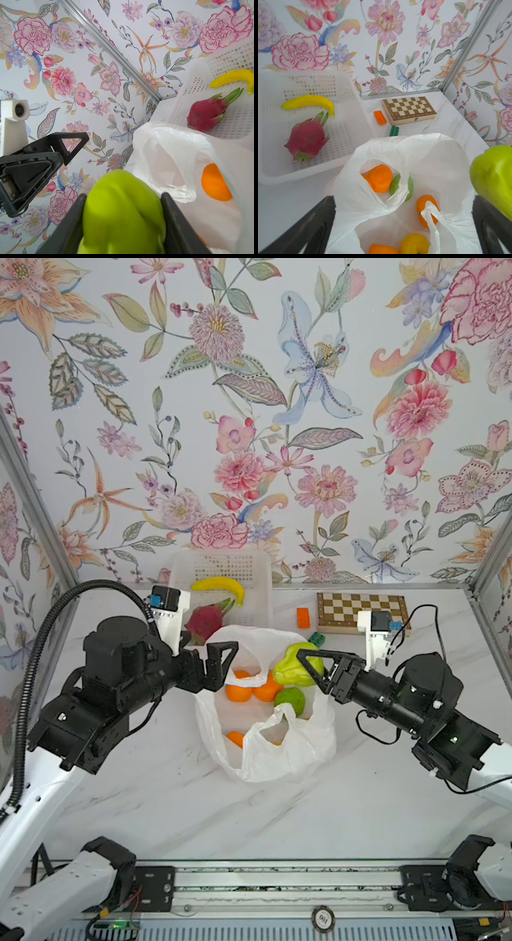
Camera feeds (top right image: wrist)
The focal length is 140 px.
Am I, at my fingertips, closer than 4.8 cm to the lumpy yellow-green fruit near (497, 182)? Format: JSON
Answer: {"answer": false}
